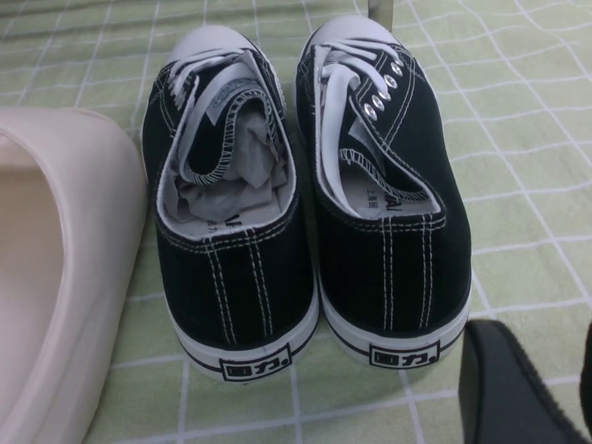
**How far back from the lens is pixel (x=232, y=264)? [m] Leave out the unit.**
0.206

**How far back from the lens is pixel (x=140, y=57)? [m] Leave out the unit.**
0.491

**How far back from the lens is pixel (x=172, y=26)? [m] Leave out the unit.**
0.533

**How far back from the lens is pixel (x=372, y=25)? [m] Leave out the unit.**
0.358

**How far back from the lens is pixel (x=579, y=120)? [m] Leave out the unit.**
0.368

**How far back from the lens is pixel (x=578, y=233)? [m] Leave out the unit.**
0.294

